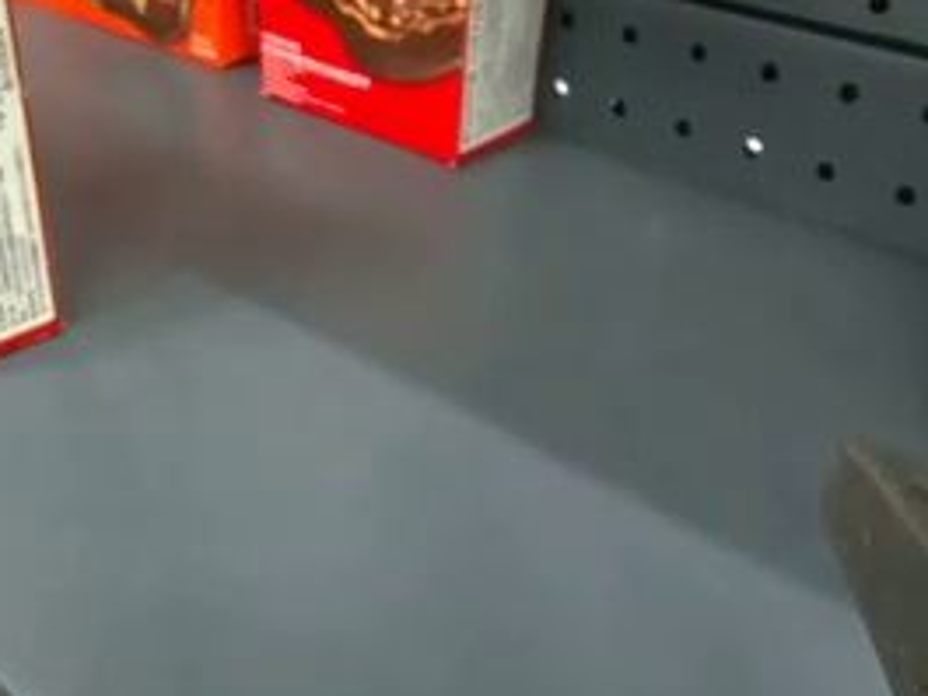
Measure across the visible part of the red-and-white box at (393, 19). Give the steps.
Physical span: about 11.6 cm
Edges: (260, 19), (541, 19)
Span in pixels = 541 - 260 = 281 px
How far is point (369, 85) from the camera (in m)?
0.461
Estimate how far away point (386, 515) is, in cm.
28.3
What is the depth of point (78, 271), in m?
0.373
